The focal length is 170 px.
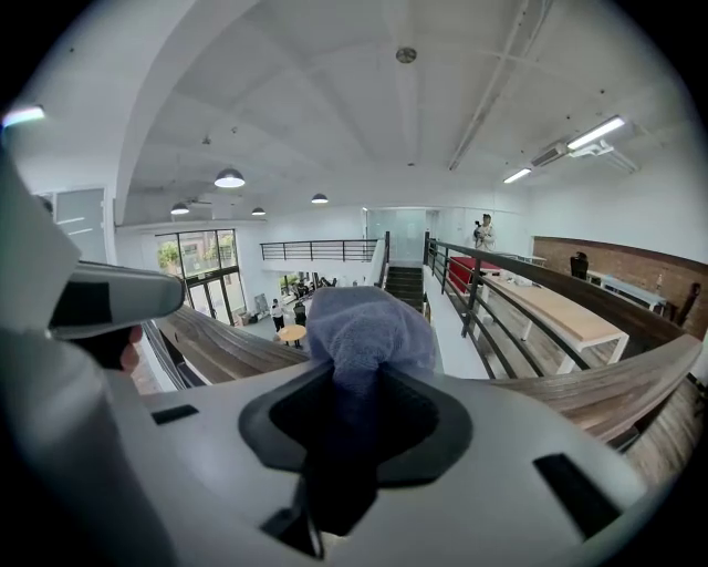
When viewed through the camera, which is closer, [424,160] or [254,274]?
[424,160]

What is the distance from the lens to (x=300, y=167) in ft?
16.20

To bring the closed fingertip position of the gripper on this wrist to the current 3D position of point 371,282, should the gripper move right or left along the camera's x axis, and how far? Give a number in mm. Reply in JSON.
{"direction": "right", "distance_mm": 425}

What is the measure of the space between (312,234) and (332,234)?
0.97 m

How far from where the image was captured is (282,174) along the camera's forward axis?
16.904 feet

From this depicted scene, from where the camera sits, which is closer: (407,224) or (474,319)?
(474,319)

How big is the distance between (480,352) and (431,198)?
5717 mm

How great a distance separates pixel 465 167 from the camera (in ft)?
14.13

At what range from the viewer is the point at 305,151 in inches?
156.67

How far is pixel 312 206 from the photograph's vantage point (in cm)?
675.0

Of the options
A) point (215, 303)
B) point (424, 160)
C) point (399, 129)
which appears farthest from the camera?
point (215, 303)

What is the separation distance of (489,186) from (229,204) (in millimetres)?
9050

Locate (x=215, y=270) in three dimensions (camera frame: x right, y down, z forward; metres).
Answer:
(-6.212, -0.421, 6.233)

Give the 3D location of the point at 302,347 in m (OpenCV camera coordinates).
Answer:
(-1.898, 2.464, 5.776)

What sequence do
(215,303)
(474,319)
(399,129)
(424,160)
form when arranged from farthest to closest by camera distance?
(215,303)
(424,160)
(399,129)
(474,319)

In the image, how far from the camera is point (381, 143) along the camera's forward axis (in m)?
3.80

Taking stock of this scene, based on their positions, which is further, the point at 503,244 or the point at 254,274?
the point at 254,274

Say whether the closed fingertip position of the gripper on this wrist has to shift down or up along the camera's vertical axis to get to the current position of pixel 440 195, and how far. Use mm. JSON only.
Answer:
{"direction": "up", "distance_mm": 3054}

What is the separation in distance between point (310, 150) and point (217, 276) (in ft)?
21.38

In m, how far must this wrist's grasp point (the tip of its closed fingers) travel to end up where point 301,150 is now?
5.47

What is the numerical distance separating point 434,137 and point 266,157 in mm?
4608

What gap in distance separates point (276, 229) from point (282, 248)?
1.04 metres

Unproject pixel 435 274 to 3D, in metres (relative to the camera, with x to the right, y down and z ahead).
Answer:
(2.162, -0.163, 4.211)

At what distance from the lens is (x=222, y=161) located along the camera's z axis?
3350 millimetres

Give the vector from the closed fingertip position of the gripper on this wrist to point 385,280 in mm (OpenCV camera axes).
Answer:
(1108, -34, 5713)

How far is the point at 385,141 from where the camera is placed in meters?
3.68

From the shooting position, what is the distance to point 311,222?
709.3 cm
